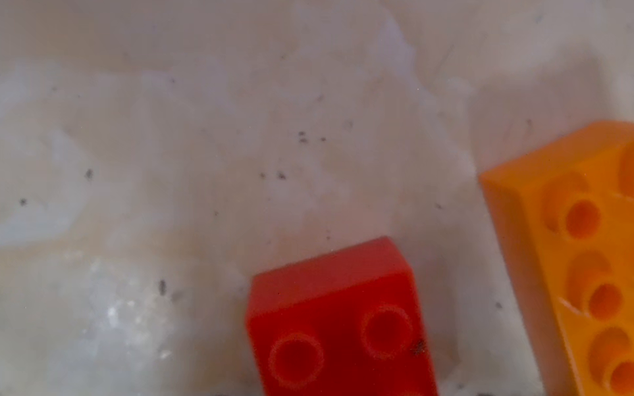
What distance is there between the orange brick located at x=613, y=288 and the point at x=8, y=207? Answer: 0.120 m.
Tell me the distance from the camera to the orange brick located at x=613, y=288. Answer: 0.083 m.
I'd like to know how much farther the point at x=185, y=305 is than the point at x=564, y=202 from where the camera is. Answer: 0.021 m.
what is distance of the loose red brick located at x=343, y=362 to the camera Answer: 0.080 m.
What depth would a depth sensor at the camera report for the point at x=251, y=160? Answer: 0.094 m.
